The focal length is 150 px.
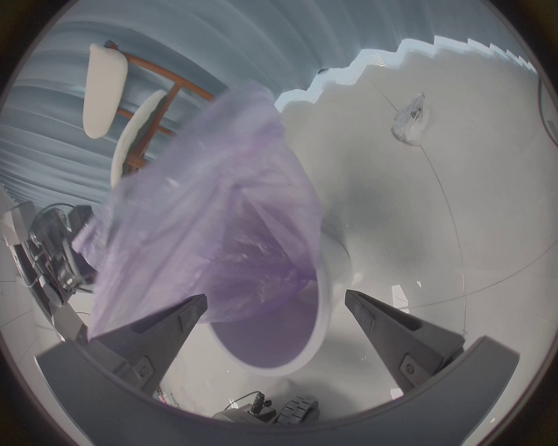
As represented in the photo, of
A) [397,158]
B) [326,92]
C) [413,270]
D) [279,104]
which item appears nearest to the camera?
[413,270]

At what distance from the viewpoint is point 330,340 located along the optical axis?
0.298 m

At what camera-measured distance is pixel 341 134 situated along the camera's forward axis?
37.6cm

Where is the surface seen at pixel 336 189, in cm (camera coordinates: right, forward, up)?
(14.9, 36.6, 8.8)

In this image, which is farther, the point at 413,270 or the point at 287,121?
the point at 287,121

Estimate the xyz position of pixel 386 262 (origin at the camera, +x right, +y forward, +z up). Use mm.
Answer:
(227, 266, -81)

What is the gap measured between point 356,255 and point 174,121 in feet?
3.065

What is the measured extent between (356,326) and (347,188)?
1.072 feet

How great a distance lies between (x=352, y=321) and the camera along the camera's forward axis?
0.282m

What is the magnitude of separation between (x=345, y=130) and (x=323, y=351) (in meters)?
0.601

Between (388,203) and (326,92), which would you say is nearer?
(388,203)

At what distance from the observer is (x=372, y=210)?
304 millimetres

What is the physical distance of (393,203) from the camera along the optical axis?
0.277 metres

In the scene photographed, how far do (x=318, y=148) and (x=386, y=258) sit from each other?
351mm

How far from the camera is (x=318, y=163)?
0.410 m

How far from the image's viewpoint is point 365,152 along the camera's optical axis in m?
0.329

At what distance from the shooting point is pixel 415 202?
247 mm

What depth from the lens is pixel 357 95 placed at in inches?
13.95

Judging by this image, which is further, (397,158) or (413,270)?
(397,158)

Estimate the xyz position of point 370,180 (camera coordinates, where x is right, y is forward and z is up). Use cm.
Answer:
(21.9, 31.4, 10.2)

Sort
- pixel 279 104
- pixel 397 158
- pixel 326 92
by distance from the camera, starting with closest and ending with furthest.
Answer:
pixel 397 158, pixel 326 92, pixel 279 104

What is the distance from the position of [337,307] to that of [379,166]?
348 millimetres

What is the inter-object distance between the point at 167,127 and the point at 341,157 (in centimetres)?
81.5
